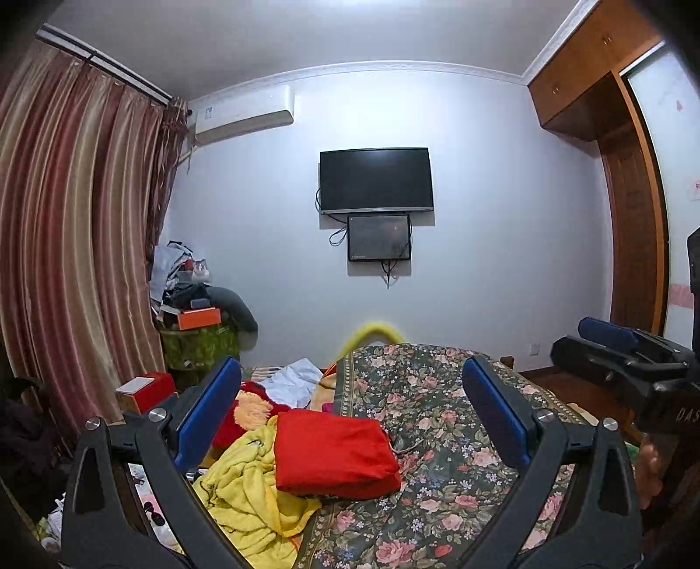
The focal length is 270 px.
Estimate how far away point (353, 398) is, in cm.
82.6
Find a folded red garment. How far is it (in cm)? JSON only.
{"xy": [334, 453], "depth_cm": 45.9}
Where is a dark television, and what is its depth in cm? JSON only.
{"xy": [376, 180], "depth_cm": 167.0}
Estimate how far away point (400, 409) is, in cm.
72.9
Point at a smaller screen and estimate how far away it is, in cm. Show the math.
Location: (379, 237)
Endpoints: (347, 237), (410, 237)
Apparent span = 410 - 347 = 63 px
Real span ≈ 40.2 cm
Depth = focal length · real span / apparent span = 270 · 40.2 / 63 = 172.3 cm
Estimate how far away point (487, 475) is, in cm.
39.7
